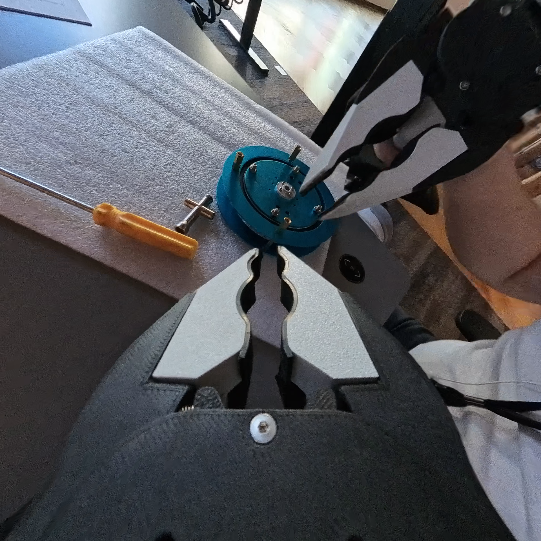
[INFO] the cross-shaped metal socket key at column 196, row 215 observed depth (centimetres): 19
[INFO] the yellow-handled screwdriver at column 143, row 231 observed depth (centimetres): 16
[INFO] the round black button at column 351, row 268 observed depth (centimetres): 25
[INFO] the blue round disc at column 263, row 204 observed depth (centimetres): 19
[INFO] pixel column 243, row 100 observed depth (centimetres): 30
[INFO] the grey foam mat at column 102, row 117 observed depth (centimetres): 20
